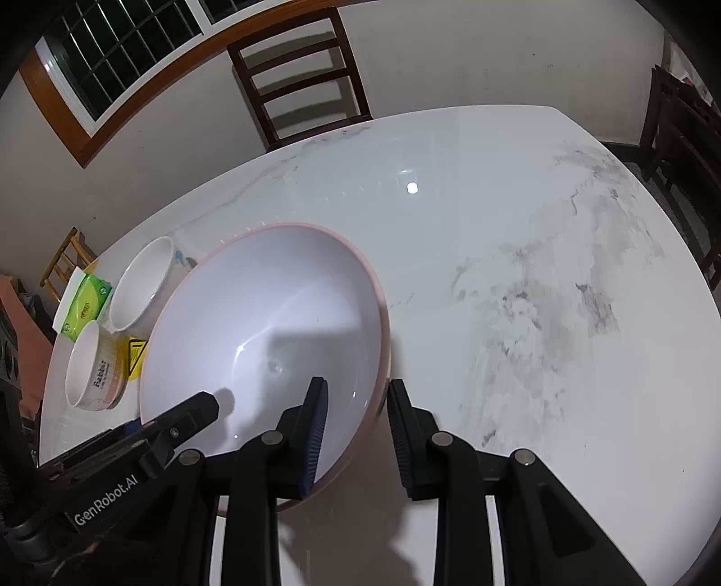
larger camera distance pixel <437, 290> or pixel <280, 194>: pixel <280, 194>
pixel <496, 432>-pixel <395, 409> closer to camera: pixel <395, 409>
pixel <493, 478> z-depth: 2.4 inches
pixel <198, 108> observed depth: 26.1 inches
